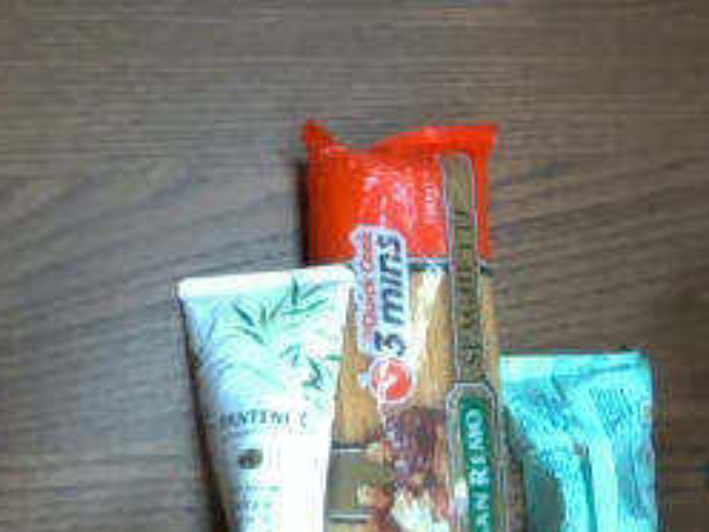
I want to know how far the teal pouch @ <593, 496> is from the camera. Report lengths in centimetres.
around 41.4 centimetres
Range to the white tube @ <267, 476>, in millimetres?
around 355 millimetres
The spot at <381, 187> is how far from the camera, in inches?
around 15.9 inches
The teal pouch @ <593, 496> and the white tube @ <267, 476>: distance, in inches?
around 5.9 inches
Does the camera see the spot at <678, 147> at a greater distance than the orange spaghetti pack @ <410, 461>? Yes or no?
yes
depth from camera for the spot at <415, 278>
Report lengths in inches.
around 15.8 inches
